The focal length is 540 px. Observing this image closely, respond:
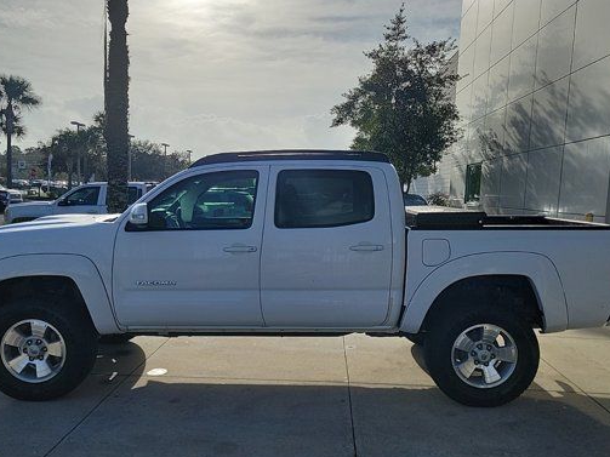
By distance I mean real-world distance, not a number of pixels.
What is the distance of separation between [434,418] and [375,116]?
16.3 m

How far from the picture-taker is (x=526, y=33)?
13.1 meters

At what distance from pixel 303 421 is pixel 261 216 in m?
1.65

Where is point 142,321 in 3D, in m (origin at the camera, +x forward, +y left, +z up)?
(4.43, 1.34, -0.77)

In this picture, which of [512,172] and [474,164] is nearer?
[512,172]

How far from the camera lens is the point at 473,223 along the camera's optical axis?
14.5 feet

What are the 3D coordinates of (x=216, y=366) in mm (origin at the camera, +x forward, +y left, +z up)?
(5388, 889, -1392)

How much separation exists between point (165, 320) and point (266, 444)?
52.9 inches

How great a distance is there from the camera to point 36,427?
4.00 metres

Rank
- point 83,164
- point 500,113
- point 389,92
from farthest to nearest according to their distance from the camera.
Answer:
point 83,164, point 389,92, point 500,113

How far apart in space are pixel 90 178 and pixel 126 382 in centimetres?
5770

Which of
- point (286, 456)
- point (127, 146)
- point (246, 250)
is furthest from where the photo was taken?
point (127, 146)

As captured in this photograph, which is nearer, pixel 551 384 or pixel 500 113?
pixel 551 384

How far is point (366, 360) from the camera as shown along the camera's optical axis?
222 inches

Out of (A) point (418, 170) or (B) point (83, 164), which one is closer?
(A) point (418, 170)

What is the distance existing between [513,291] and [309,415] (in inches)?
78.0

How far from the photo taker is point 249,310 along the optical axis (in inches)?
173

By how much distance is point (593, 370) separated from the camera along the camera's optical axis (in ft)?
17.7

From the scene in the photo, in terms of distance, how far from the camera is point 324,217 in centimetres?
443

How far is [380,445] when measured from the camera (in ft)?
12.3

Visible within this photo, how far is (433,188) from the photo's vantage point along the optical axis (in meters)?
26.6

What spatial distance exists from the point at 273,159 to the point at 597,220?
700 cm

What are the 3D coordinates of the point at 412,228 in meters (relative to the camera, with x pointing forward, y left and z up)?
(4.41, -0.88, 0.00)
